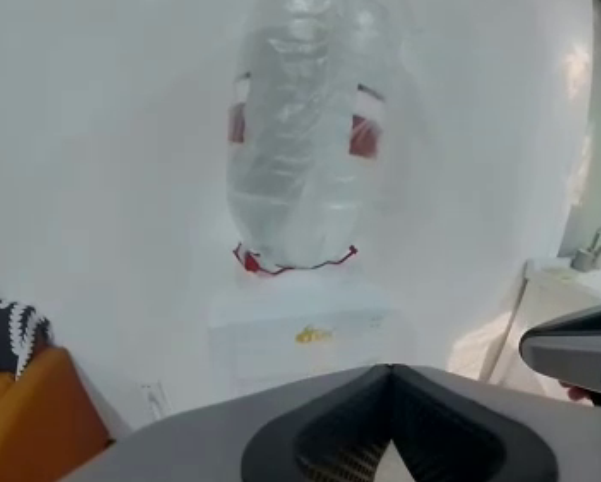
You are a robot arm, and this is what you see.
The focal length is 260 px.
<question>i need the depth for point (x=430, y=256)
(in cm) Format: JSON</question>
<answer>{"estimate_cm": 67.7}</answer>
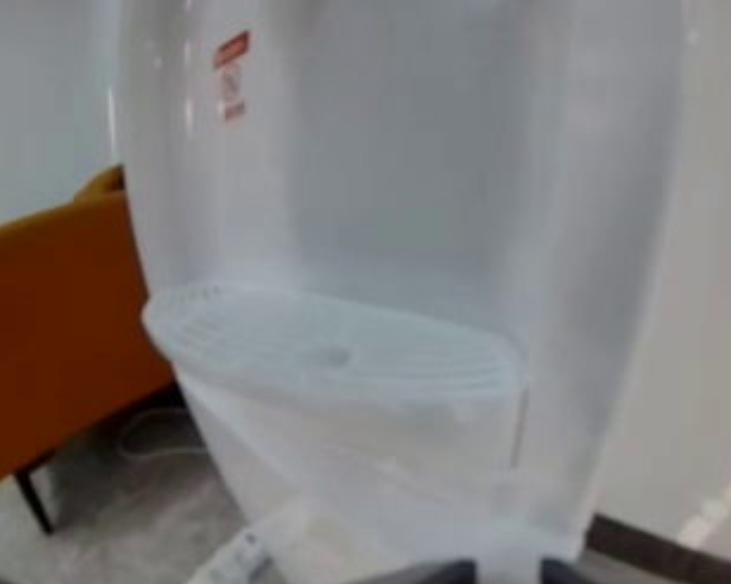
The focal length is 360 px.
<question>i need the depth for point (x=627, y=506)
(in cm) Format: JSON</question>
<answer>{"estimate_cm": 31.2}</answer>
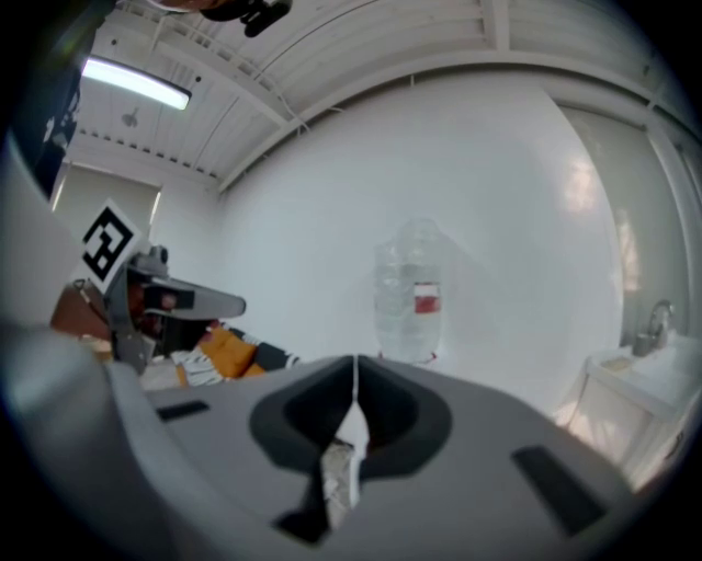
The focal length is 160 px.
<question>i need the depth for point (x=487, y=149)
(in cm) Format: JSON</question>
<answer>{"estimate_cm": 57.5}</answer>
